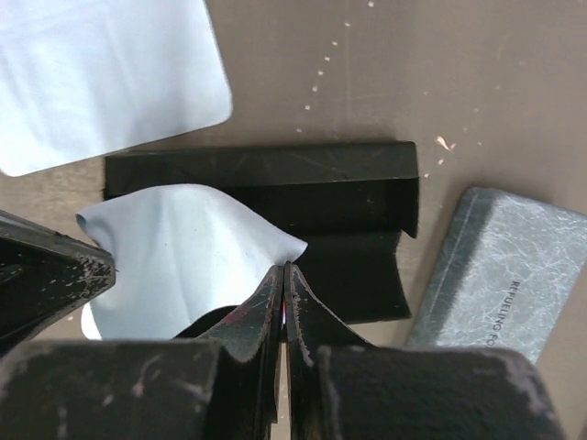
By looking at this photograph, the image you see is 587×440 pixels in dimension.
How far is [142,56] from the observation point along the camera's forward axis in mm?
193

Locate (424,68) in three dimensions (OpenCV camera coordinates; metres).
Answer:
(0.074, -0.088, 0.202)

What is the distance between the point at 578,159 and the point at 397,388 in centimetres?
25.6

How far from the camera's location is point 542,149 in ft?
0.712

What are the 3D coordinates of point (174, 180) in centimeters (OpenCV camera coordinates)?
(-6.0, -2.2, 18.1)

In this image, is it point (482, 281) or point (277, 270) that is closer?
point (277, 270)

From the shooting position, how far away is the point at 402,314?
0.205 m

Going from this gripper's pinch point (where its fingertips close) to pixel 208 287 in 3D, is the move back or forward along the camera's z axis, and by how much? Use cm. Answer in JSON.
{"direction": "forward", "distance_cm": 2.1}

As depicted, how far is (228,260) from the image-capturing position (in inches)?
6.46

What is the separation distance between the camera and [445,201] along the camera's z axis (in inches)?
8.74

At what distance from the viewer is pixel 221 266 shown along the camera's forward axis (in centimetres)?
16.6

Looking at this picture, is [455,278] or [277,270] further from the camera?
[455,278]

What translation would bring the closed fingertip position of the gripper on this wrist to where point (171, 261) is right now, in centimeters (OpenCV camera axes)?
(-5.4, -0.2, 2.1)

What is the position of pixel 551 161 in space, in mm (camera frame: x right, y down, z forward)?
(159, -38, 219)

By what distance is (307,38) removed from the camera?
0.195 metres

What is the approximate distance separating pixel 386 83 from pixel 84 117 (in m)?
0.171

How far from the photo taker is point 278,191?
21.3cm

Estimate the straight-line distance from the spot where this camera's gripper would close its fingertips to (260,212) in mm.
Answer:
74

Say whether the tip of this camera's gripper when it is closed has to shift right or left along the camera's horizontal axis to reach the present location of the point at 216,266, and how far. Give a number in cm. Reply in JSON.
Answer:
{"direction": "left", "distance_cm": 3.2}

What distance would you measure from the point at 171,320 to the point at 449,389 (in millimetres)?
165

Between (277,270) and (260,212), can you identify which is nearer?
(277,270)

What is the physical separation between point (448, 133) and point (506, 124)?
3.5cm

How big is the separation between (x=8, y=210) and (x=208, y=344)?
0.238 meters

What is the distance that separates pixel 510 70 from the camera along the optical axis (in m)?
0.204

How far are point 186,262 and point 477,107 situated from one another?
0.185m
